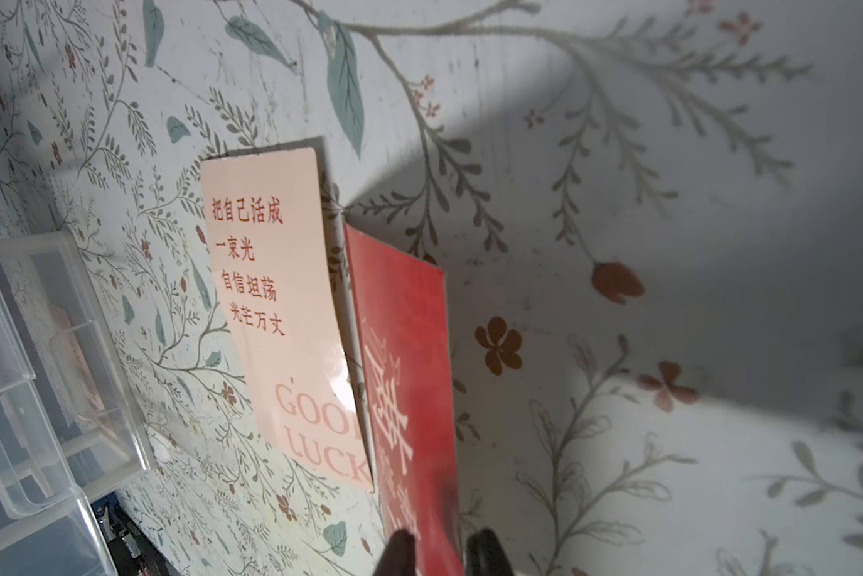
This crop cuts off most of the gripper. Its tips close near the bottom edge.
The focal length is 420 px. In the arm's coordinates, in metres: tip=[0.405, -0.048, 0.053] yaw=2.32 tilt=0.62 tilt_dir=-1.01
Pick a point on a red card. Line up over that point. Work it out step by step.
Red card: pixel (391, 364)
Going straight down, the gripper lands at: (532, 449)
Offset right in the image ≈ -0.035 m
Offset up in the image ≈ 0.026 m
Image right, in the arm's axes = (cos(yaw), sin(yaw)) = (cos(2.32), sin(2.32)) = (-0.681, 0.732)
Image up, in the arm's axes = (-sin(yaw), cos(yaw)) = (-0.732, -0.681)
Move = offset right * image right + offset up * image up = -0.035 * (-0.681, 0.732) + 0.026 * (-0.732, -0.681) = (0.005, -0.043) m
Target = tip + move = (0.405, -0.048) + (0.005, -0.043) = (0.410, -0.091) m
Length of the move = sqrt(0.005^2 + (-0.043)^2) = 0.043 m
Lined up already (within 0.02 m)? 0.043 >= 0.02, so no
